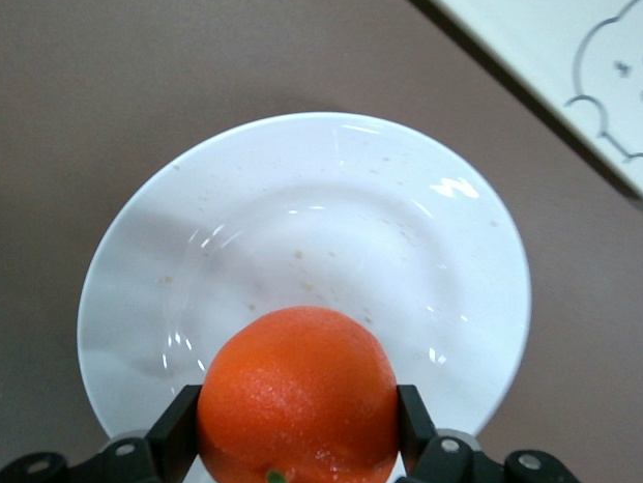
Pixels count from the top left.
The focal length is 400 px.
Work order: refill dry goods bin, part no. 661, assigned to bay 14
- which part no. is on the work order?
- Part no. 661
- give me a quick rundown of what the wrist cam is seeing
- A round orange fruit sits between two black gripper fingers, over a white plate with a few crumbs or specks on it. The plate is on a plain brownish surface. In the top right corner there's part of a pale flat item with a simple line drawing on it.
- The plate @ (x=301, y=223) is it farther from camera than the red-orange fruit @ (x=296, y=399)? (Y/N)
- Y
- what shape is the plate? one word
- Round
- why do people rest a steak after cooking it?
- Resting lets the juices settle so less runs out when you cut it.
